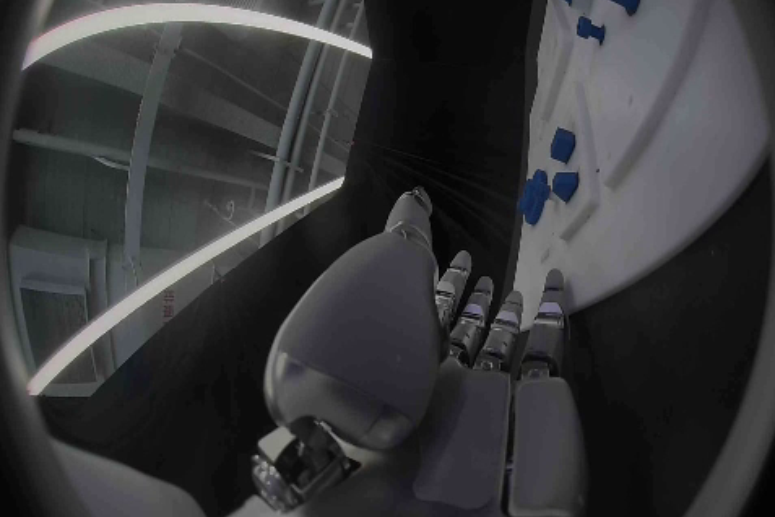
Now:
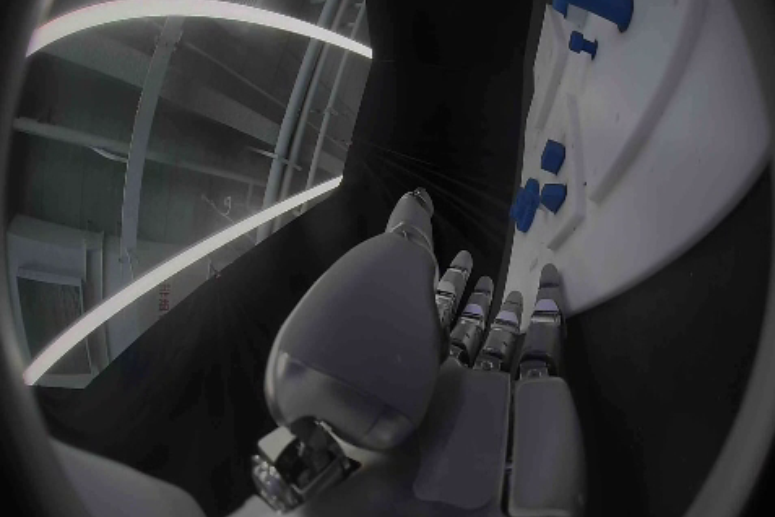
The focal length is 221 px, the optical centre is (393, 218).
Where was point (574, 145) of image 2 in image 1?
[584, 132]
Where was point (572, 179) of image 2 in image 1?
[584, 167]
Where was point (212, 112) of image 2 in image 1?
[212, 117]
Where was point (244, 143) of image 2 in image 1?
[245, 147]
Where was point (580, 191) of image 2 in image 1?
[593, 178]
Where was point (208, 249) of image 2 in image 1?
[212, 254]
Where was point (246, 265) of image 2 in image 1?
[249, 269]
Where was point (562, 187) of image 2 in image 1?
[574, 175]
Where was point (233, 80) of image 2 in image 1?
[233, 84]
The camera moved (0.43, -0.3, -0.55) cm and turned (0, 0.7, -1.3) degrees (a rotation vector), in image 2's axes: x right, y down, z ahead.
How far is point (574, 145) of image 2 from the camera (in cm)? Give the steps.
Match in image 1: (584, 132)
Lens distortion: too large to triangulate
Estimated depth ≈ 11.5 cm
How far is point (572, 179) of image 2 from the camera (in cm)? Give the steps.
Match in image 1: (584, 167)
Lens distortion: too large to triangulate
Estimated depth ≈ 10.9 cm
